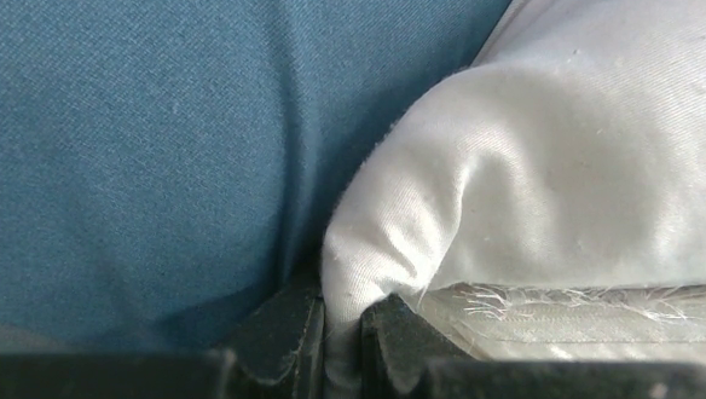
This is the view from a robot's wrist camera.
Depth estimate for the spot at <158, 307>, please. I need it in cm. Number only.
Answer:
13.6
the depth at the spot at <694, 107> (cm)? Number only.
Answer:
12.1
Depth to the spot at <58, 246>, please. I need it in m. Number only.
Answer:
0.121
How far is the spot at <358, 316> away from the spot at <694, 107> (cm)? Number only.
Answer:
9.2
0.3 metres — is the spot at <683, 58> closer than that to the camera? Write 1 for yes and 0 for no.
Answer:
1
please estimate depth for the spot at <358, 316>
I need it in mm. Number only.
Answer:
107
